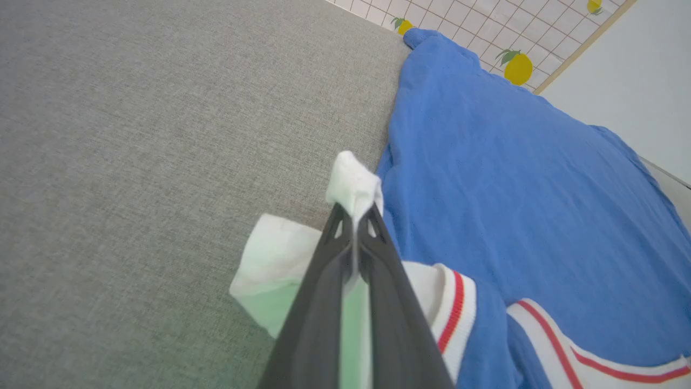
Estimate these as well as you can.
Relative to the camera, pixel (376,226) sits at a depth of 3.5 in.
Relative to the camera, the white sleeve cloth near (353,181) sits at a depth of 3.6 in.
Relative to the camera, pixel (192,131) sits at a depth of 5.9 in.
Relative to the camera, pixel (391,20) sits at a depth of 28.8 in.
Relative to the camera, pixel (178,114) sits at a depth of 6.0 in.
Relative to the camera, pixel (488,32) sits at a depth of 27.0 in.
